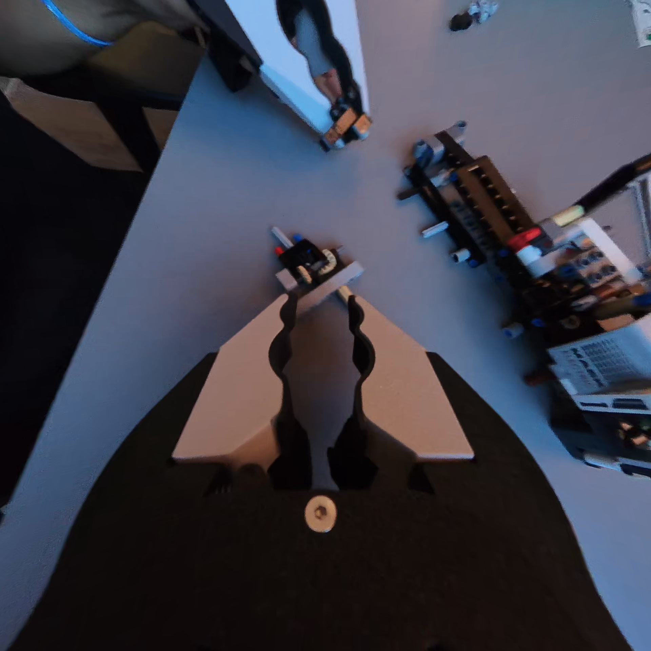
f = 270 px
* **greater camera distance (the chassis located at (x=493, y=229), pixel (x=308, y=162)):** pixel (x=308, y=162)
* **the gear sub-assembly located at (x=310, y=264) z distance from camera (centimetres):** 17.0
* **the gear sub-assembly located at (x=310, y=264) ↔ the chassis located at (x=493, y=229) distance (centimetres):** 10.9
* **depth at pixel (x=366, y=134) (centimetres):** 17.3
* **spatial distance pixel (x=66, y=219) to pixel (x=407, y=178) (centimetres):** 28.6
